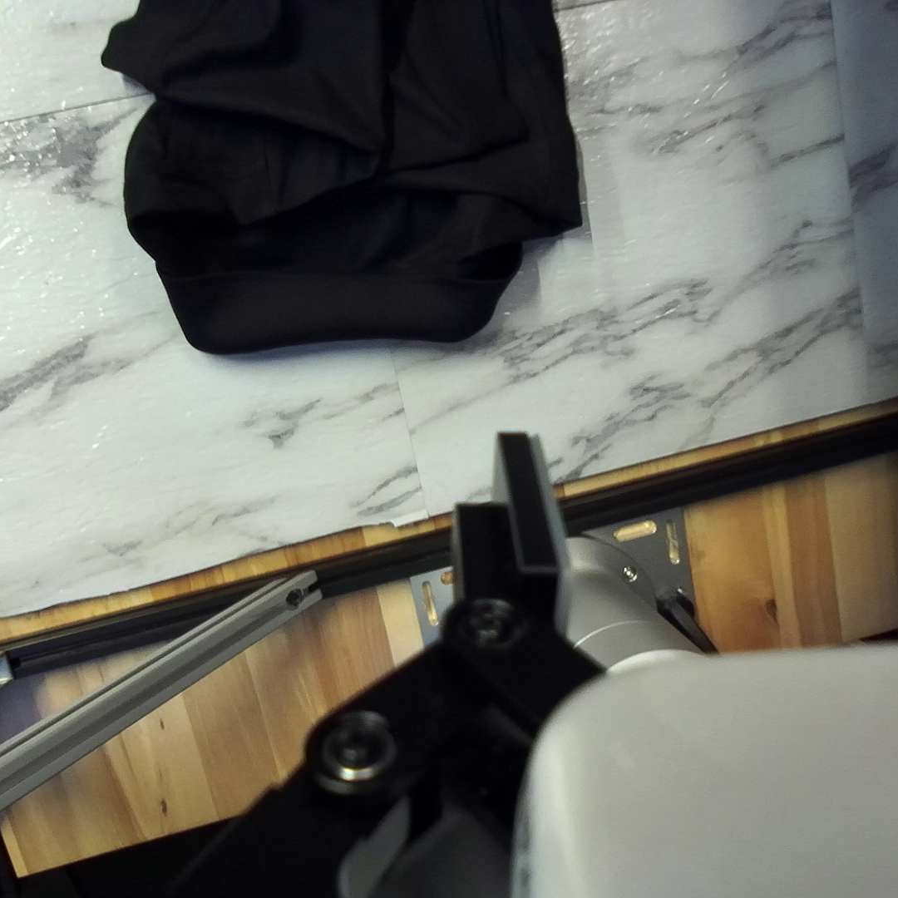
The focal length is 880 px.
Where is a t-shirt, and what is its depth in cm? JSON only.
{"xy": [340, 300], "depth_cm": 49.2}
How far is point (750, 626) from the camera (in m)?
0.612
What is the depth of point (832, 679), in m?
0.075
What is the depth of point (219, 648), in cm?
48.0
